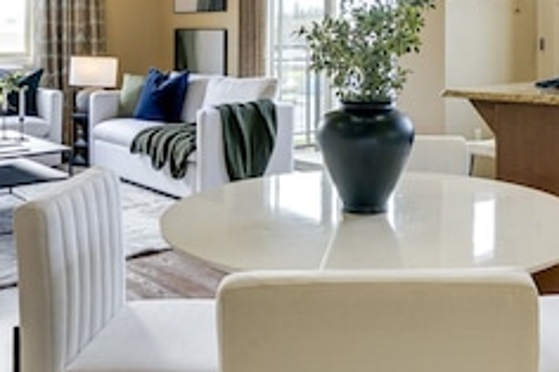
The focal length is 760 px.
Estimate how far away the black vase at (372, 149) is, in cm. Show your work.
Endpoints: (364, 98), (364, 215)
Real size ≈ 28.7 cm
Size in pixels = 215 − 98 = 117 px
Depth = focal length × real size / size in pixels = 760 × 28.7 / 117 = 186.4 cm
